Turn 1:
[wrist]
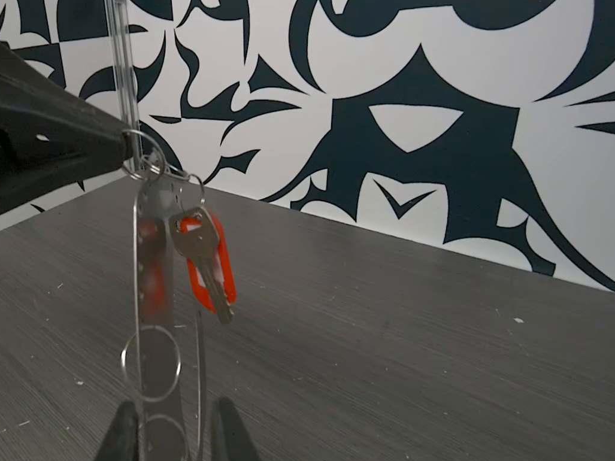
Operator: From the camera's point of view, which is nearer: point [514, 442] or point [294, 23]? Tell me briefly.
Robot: Point [514, 442], it seems.
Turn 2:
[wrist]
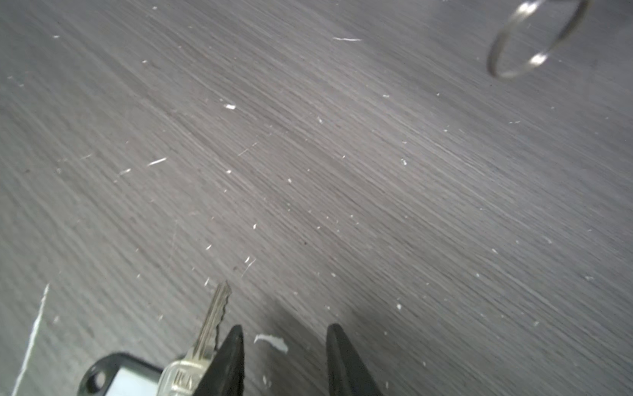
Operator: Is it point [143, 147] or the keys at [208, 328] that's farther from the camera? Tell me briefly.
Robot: Point [143, 147] is more distant.
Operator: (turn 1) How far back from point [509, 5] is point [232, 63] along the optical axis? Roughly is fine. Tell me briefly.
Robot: Point [232, 63] sits 7 inches further back.
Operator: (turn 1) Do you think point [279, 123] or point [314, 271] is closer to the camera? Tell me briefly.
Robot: Point [314, 271] is closest.
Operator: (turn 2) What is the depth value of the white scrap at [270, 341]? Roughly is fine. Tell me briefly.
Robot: Estimated at 5 inches.
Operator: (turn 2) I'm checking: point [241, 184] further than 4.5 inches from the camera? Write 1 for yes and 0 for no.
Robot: 1
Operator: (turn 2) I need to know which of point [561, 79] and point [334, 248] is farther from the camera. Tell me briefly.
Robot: Point [561, 79] is the farther one.
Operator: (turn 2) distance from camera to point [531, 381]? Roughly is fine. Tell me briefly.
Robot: Somewhere near 5 inches.
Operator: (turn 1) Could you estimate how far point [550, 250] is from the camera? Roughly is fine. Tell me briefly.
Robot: I'd say 24 inches.
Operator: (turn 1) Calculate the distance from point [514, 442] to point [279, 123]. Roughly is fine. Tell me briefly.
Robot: approx 19 inches
